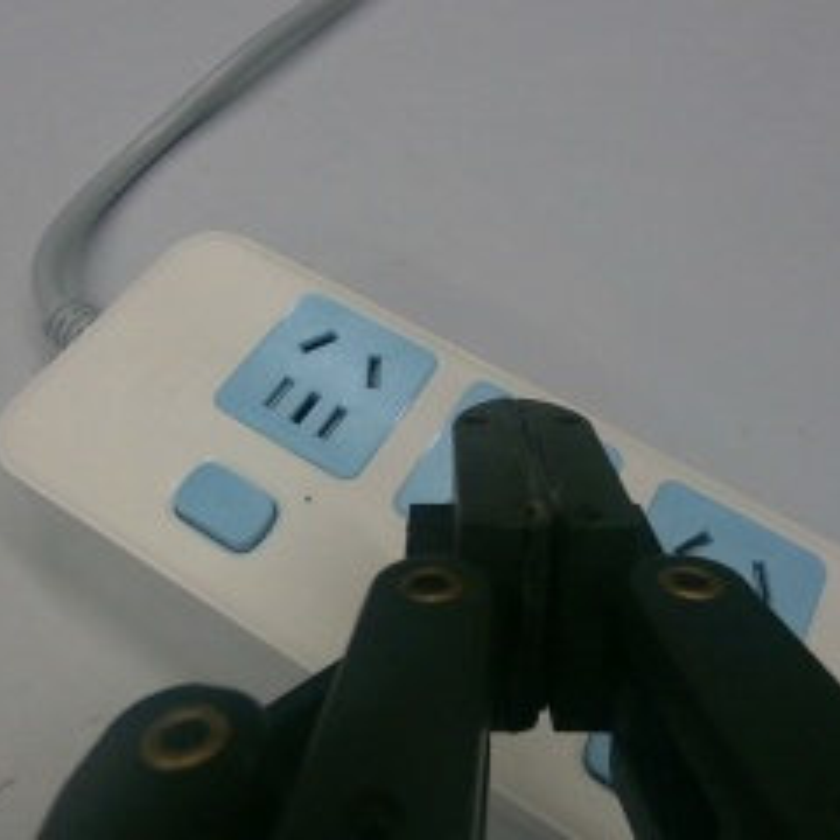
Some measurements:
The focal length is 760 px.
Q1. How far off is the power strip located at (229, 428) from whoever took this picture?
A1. around 5.8in

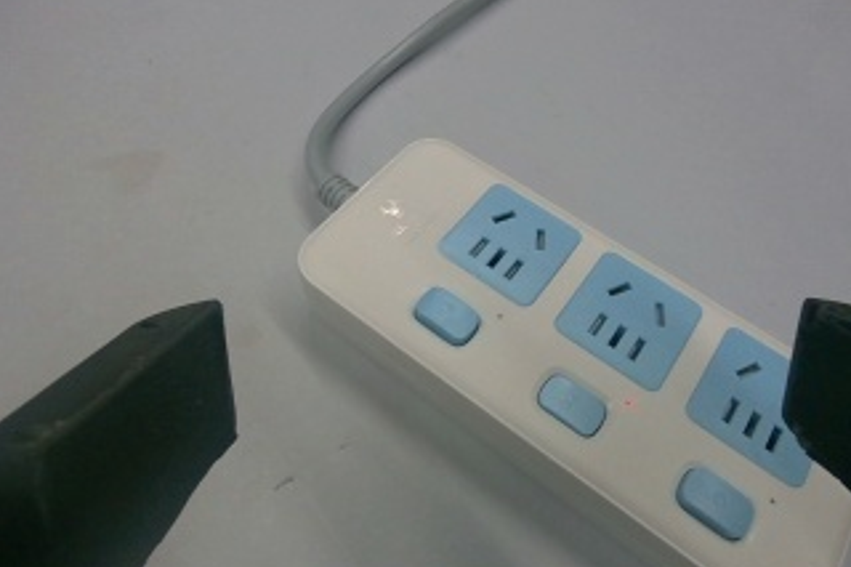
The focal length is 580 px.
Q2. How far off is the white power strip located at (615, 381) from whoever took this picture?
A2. around 6.2in

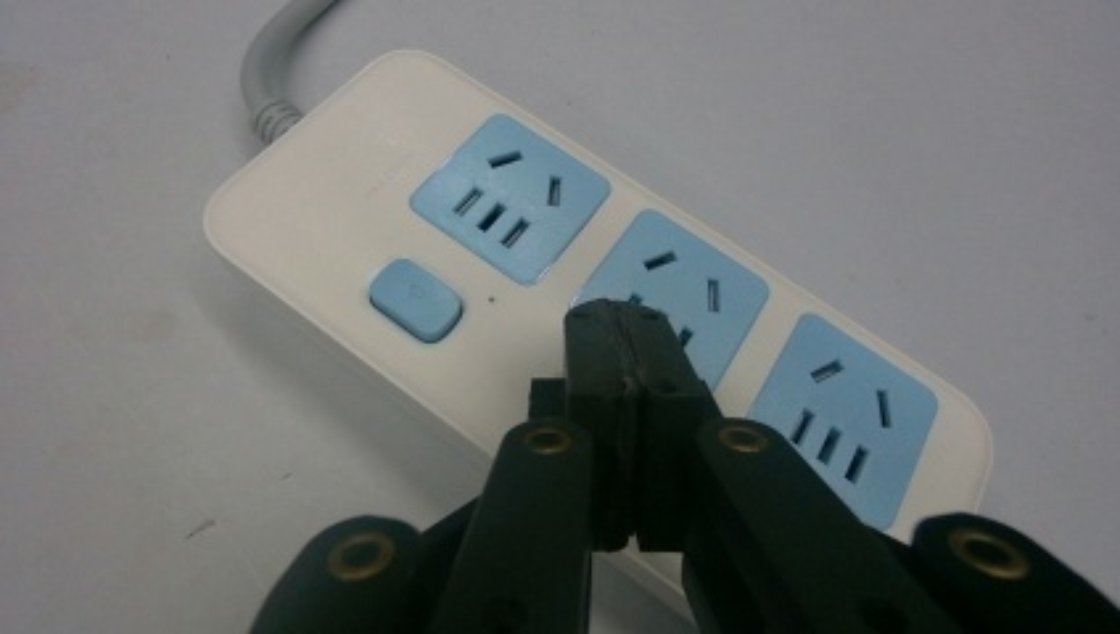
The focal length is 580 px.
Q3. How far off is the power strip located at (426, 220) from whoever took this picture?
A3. around 4.8in

